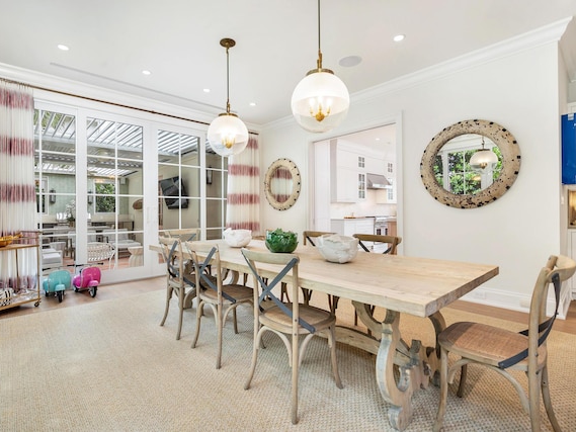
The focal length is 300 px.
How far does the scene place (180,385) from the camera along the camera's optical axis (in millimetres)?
1813

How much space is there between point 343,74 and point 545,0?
6.22 ft

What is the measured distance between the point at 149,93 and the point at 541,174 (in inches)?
191

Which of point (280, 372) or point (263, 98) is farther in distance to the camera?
point (263, 98)

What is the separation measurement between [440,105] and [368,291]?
125 inches

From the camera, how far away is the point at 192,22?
2.68m

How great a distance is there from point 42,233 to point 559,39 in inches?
233

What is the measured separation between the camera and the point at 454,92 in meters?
3.55

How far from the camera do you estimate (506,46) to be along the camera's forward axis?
3153 mm

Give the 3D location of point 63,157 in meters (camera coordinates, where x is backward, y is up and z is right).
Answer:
(-3.89, 0.78, -2.99)

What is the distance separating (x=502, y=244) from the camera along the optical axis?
128 inches

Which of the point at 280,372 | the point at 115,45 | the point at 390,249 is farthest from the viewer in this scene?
the point at 115,45

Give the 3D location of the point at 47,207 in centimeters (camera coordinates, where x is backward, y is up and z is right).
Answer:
(-376, 10, -311)

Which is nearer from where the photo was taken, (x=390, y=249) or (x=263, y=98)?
(x=390, y=249)

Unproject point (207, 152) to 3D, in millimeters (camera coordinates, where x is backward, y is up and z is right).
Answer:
(-5406, 1154, -1476)

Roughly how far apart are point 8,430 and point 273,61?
3.67 meters

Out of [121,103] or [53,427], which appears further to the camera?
[121,103]

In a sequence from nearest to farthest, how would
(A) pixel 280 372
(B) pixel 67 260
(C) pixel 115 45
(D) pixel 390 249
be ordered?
(A) pixel 280 372 → (D) pixel 390 249 → (C) pixel 115 45 → (B) pixel 67 260

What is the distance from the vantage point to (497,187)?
10.6ft

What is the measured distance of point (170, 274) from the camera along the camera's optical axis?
2753 mm

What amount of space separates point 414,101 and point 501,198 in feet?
5.05

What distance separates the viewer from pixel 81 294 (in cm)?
374

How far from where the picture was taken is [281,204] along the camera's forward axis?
566 cm
